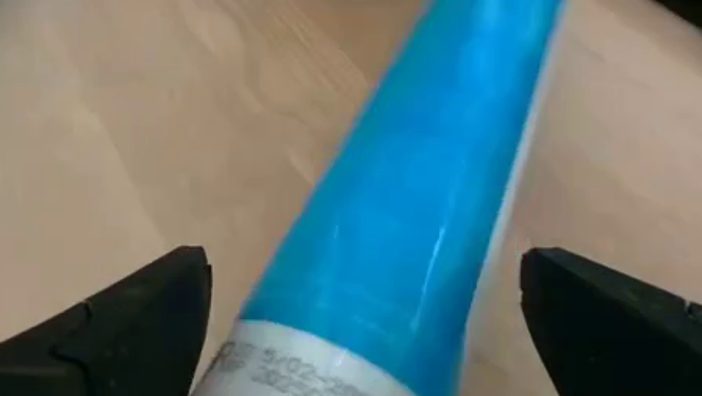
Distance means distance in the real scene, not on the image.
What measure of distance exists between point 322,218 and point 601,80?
0.154 m

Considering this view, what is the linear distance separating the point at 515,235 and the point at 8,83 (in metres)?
0.178

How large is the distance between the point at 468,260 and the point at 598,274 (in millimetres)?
23

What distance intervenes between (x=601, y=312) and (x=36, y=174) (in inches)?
5.98

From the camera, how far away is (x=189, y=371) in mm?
90

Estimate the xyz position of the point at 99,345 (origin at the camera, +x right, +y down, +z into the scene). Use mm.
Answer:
(-31, 18, 60)

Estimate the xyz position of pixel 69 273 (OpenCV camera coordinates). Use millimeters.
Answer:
(-75, 20, 130)

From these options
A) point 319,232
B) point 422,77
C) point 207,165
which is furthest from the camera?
point 207,165

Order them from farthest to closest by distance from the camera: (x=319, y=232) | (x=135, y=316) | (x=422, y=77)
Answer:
(x=422, y=77)
(x=319, y=232)
(x=135, y=316)

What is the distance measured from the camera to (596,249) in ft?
0.509

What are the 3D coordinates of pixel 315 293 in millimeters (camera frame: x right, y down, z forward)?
(-6, 17, 89)

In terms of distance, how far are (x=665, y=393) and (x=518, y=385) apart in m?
0.062

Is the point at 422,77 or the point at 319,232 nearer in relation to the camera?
the point at 319,232

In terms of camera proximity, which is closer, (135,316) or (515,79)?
(135,316)

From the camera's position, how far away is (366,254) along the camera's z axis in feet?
0.307

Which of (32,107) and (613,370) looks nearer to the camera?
(613,370)

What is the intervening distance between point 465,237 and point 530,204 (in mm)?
68

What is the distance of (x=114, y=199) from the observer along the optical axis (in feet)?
0.476

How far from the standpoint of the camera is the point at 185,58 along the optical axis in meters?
0.184

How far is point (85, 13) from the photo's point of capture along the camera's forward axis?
194mm

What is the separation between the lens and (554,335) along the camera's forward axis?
9.4 centimetres

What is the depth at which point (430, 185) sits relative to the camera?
105mm

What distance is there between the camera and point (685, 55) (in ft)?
0.722
